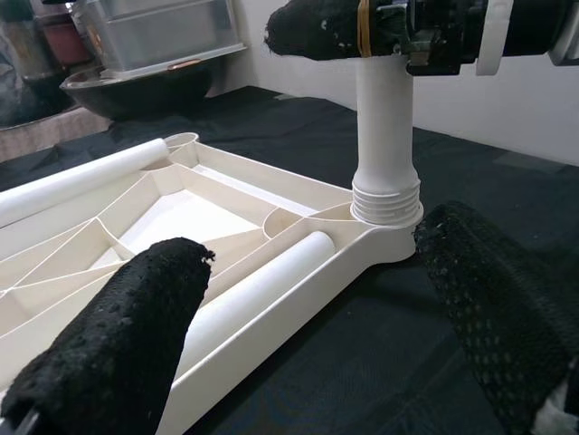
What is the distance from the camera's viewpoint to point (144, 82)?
70.1cm

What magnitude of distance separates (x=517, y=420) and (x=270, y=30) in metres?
0.19

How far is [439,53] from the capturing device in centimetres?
16.8

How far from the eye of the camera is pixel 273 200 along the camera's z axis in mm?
377

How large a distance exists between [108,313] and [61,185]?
0.38 metres

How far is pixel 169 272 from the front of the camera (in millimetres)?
80

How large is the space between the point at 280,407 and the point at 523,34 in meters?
0.21

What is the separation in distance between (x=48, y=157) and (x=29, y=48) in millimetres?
463

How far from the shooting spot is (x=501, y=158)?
1.268 ft

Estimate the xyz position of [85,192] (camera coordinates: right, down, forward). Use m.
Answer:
(-0.215, -0.027, 0.390)

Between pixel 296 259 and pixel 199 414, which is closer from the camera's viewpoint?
pixel 199 414

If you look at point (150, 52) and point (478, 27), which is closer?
point (478, 27)

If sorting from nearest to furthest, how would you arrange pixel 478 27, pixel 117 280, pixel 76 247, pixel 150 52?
pixel 117 280 < pixel 478 27 < pixel 76 247 < pixel 150 52

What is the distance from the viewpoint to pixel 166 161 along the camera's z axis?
44.4 centimetres

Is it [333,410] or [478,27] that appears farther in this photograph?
[333,410]

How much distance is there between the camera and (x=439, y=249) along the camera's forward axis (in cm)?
9.1

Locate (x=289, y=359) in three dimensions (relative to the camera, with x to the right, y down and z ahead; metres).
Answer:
(0.000, 0.082, 0.214)

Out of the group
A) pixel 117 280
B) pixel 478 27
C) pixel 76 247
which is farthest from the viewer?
pixel 76 247

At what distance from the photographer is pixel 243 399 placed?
198 millimetres

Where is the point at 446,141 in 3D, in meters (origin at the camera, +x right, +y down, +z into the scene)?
(0.190, -0.092, 0.445)

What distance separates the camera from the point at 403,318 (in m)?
0.23

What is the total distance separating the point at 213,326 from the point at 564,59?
0.21 meters

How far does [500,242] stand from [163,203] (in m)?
0.38
